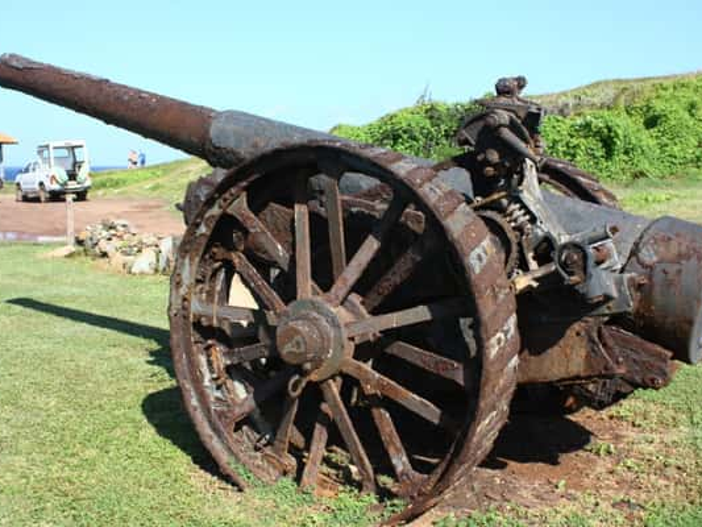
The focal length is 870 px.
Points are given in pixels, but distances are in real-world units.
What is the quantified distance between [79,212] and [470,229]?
22.4 meters

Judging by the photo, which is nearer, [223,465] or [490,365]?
[490,365]

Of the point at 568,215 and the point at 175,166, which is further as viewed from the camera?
the point at 175,166

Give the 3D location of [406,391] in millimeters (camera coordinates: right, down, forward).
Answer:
(254, 590, 4011)

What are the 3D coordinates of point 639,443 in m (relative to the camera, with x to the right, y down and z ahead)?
(1.78, 1.11, 5.36)

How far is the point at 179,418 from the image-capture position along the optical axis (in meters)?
5.74

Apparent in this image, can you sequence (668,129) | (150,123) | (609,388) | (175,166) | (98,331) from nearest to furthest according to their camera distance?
(609,388)
(150,123)
(98,331)
(668,129)
(175,166)

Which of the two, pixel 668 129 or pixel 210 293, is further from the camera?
pixel 668 129

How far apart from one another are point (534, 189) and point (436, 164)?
26.7 inches

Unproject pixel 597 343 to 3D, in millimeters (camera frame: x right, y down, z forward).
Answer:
(1132, 366, 4007)

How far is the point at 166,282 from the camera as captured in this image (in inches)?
462

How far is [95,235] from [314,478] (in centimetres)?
1118

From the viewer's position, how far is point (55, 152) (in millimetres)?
32026

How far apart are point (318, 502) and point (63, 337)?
4.55m

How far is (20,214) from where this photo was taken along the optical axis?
2530 centimetres

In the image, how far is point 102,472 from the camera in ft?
15.8

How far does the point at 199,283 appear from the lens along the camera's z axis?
4.75 meters

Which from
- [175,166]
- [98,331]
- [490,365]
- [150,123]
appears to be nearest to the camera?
[490,365]

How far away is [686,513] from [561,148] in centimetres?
1566

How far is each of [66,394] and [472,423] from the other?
3685 millimetres

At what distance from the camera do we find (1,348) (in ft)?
25.1

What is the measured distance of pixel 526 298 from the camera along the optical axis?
4.14 meters

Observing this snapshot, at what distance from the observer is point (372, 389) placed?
13.5 feet
